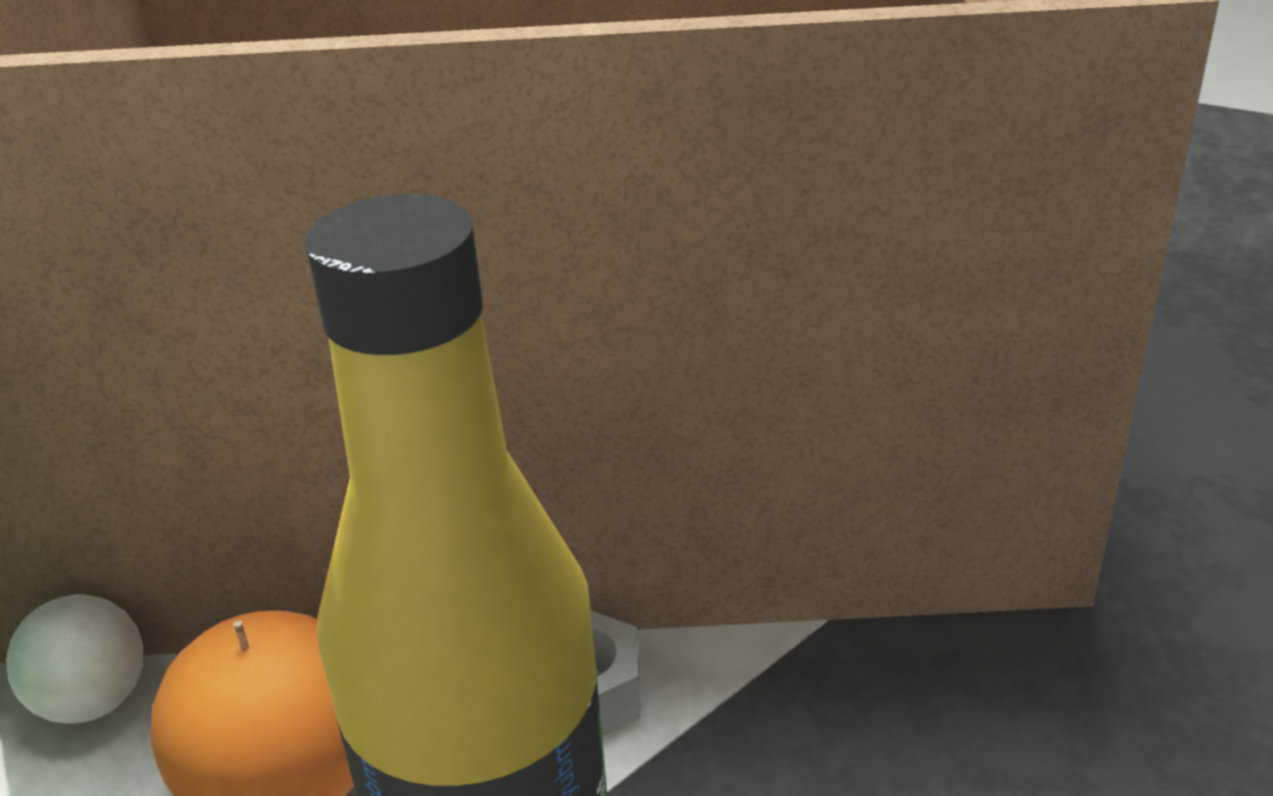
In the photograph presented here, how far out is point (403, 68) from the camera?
1.159 feet

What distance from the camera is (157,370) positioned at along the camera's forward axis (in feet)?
1.332

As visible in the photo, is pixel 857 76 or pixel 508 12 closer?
pixel 857 76

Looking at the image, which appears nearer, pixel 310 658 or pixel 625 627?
pixel 310 658

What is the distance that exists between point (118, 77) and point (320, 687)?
180mm

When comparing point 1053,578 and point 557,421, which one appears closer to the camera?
point 557,421

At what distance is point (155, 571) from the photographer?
453mm

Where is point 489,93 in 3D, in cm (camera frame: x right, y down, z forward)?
(-4.0, -8.3, 35.8)

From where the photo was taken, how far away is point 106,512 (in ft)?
1.435

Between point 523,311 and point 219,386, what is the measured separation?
0.327 feet

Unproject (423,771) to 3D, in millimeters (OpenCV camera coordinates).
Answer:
(-45, 79, 277)

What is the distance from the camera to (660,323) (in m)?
0.401

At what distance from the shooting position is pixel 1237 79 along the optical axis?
2.564 m

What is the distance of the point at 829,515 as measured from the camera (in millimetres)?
446

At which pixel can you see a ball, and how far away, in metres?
[75,659], 0.426 metres

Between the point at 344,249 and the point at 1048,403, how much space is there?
26.6 centimetres

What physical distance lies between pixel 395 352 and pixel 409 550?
0.145 feet

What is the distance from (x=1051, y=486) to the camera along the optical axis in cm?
44.2
